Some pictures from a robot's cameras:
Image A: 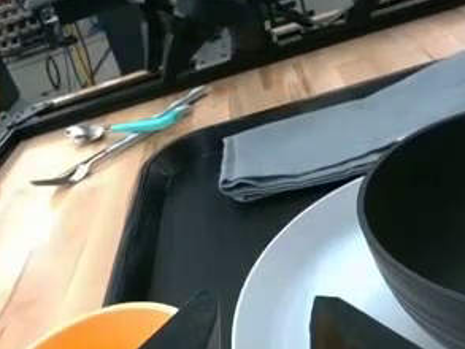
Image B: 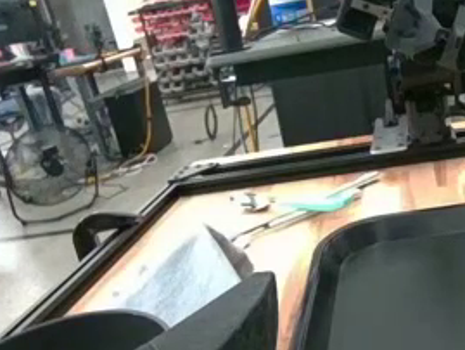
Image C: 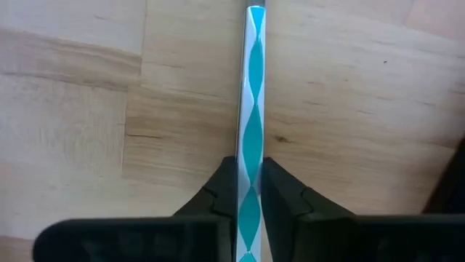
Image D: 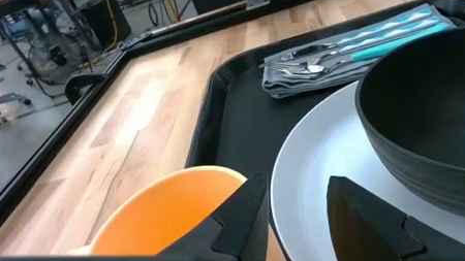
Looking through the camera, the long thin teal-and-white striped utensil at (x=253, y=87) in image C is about 99 millimetres away.
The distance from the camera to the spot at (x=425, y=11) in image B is 513 millimetres.
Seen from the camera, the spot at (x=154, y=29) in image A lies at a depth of 534 millimetres.
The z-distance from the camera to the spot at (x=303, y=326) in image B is 411 millimetres.
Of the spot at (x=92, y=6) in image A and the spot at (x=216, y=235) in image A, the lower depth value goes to the spot at (x=216, y=235) in image A.
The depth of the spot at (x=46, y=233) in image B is 3503 millimetres.
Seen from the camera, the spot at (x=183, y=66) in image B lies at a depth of 5112 millimetres.
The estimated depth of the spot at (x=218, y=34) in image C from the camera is 102 millimetres.
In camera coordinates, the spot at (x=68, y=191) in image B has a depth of 3991 millimetres.
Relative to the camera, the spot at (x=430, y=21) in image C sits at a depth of 100 millimetres.
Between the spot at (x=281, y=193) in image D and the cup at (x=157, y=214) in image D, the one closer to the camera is the cup at (x=157, y=214) in image D.
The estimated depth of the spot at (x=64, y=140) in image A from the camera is 681 millimetres.
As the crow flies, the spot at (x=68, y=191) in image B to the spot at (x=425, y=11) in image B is 3699 millimetres.
